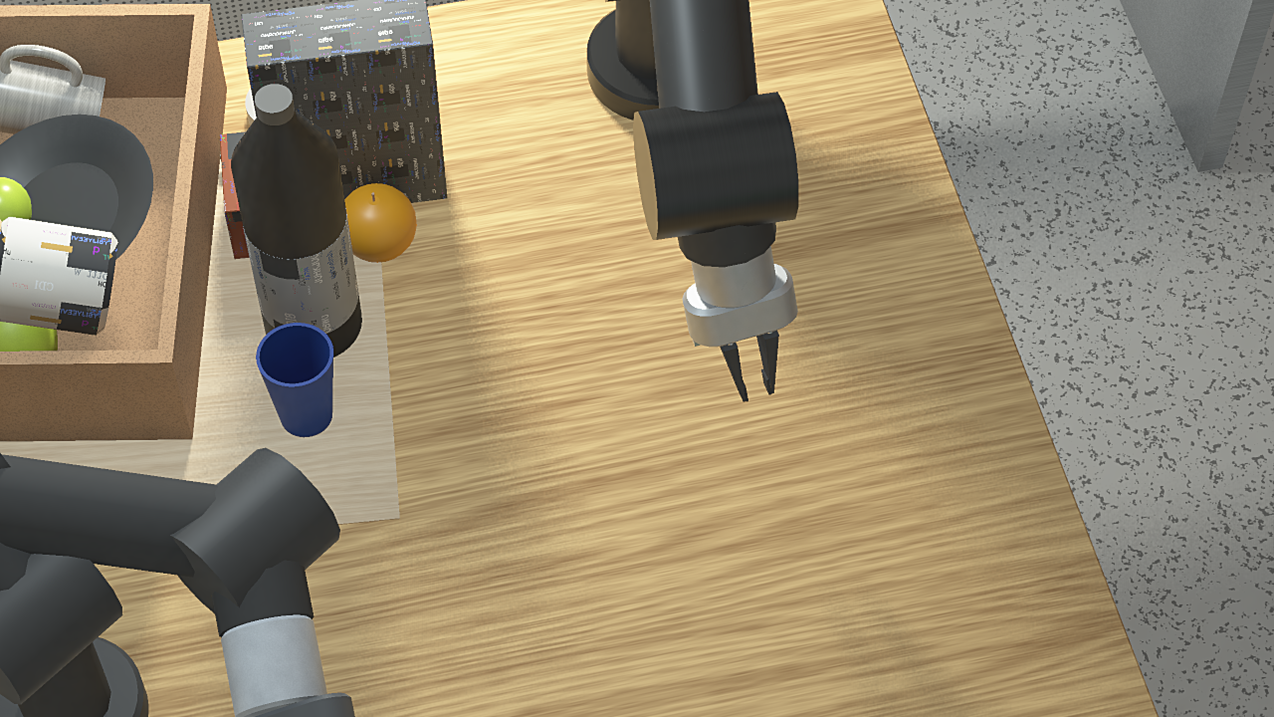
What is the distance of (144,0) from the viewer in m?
2.683

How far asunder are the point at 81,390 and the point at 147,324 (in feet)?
0.482

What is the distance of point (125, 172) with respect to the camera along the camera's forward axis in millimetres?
2182

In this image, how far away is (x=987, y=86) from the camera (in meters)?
3.236

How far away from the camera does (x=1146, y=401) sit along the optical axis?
116.41 inches

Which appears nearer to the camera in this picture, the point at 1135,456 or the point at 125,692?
the point at 125,692

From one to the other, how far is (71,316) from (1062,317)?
1404 millimetres

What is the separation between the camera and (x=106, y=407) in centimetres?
208.2

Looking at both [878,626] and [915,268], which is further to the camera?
[915,268]

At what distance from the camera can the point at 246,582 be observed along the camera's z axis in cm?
179.0

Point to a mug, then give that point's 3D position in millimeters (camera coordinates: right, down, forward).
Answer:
(44, 89), at (-546, -248, 2243)

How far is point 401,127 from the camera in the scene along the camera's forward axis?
2.182m

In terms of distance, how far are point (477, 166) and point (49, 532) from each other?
0.662 metres

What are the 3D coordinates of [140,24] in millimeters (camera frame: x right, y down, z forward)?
(-459, -309, 2253)

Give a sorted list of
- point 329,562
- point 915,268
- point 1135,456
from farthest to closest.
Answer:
point 1135,456
point 915,268
point 329,562

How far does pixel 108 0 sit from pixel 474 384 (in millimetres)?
788

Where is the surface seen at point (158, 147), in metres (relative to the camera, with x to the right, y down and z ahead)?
(-0.453, -0.199, 2.305)

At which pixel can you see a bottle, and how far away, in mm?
(297, 221), 2003 mm

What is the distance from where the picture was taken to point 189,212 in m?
2.124
